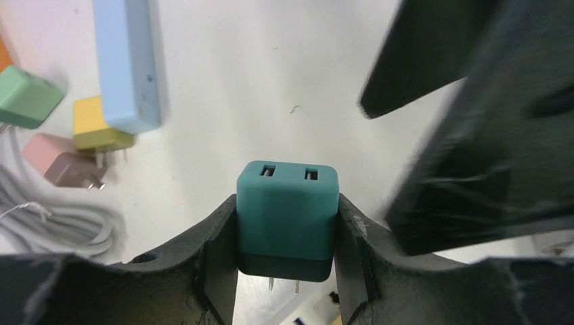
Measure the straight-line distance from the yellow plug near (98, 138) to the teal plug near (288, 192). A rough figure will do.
Straight line: 0.21 metres.

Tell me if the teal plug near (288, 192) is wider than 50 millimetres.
no

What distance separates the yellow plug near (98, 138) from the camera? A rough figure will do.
It's roughly 0.24 metres from the lens.

